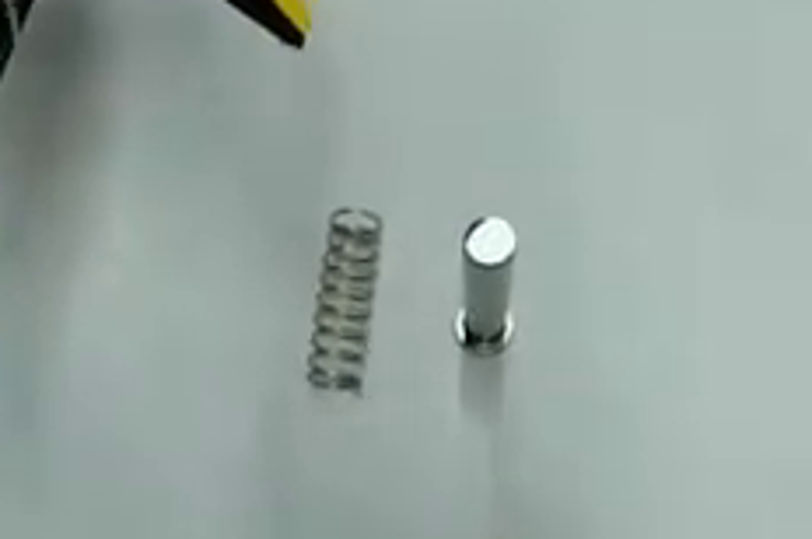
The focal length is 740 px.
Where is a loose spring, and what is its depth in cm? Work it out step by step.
Location: (348, 302)
Endpoints: (332, 393), (358, 209)
Apparent size = sqrt((358 - 332)^2 + (393 - 209)^2) = 186 px
Actual size: about 5.6 cm
Distance = focal length * actual size / apparent size = 740 * 5.6 / 186 = 22.3 cm
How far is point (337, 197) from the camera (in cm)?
23.2
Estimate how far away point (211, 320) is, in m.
0.212
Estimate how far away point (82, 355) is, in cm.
20.4
